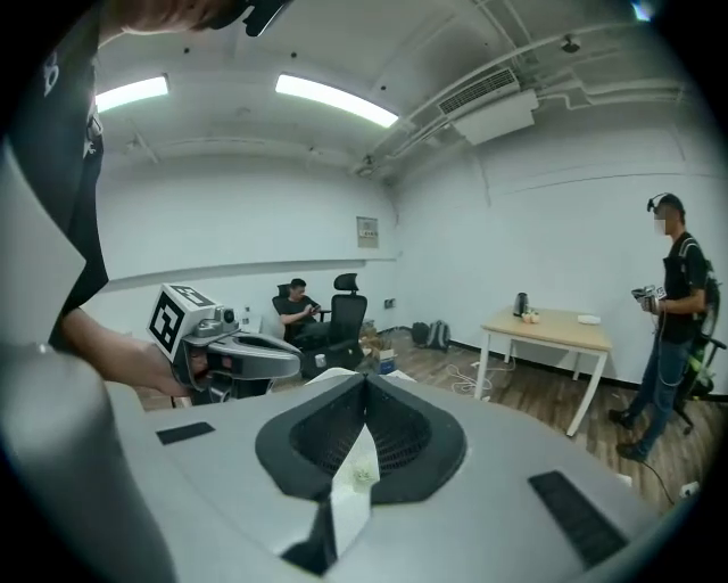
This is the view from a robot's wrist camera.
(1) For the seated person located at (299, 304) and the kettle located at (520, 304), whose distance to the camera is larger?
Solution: The seated person.
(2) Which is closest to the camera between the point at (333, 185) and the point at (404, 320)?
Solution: The point at (333, 185).
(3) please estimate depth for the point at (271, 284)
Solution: Approximately 7.5 ft.
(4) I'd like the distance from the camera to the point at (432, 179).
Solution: Approximately 8.0 ft.
